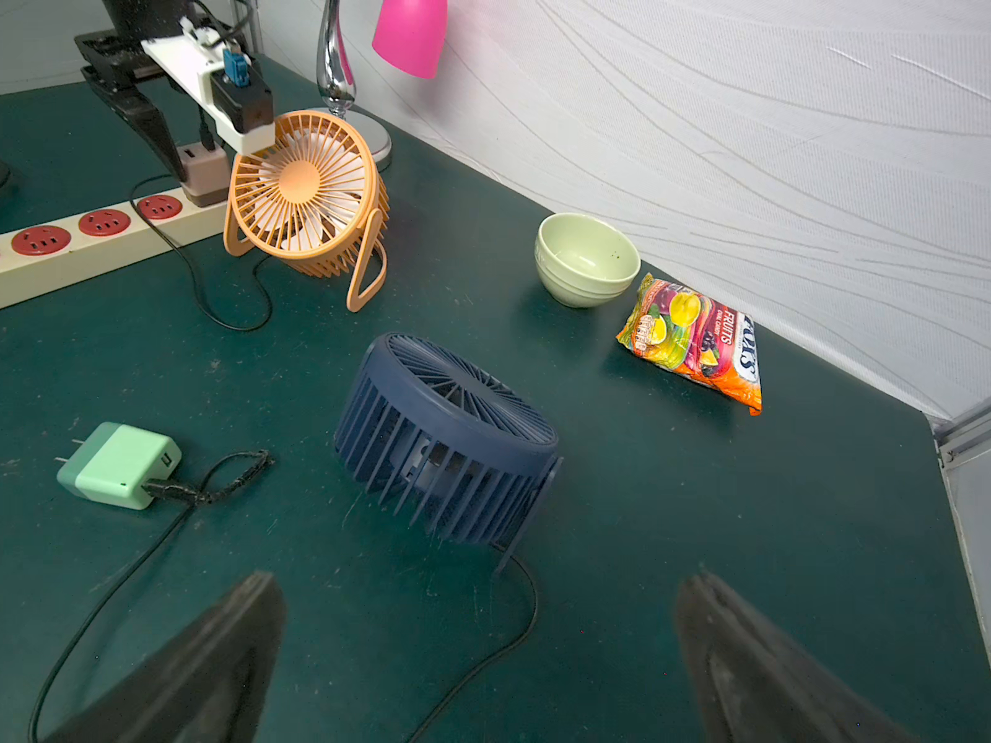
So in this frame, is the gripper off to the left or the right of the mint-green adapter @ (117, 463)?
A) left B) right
B)
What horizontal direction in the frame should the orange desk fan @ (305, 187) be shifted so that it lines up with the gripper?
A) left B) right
B)
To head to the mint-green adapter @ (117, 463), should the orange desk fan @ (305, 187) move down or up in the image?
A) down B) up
A)
